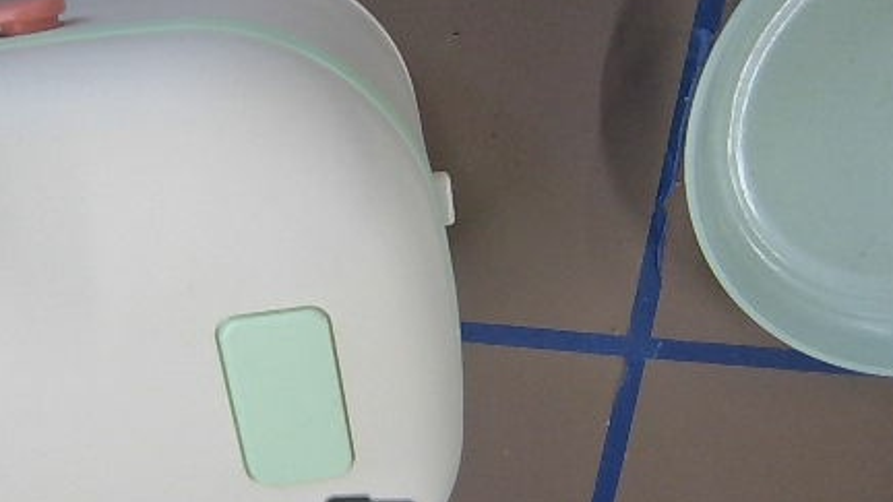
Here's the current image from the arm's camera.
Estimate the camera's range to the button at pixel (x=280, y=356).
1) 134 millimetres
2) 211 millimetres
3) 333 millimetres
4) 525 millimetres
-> 2)
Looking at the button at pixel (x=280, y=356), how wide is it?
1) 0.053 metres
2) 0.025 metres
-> 2)
